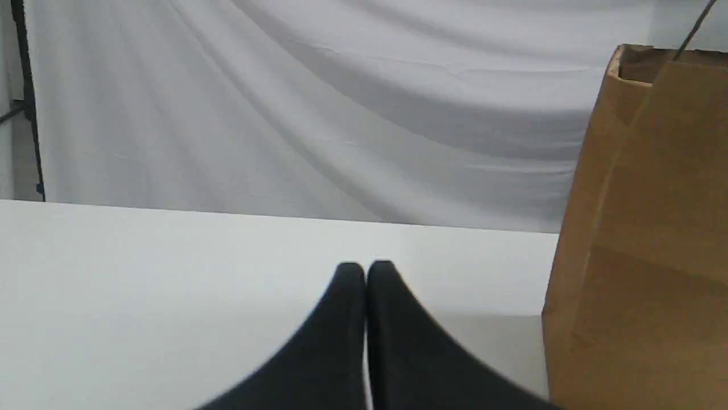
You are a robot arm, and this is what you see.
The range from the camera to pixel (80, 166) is 1.2 meters.
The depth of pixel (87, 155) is 1.2 meters.
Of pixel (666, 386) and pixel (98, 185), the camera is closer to pixel (666, 386).
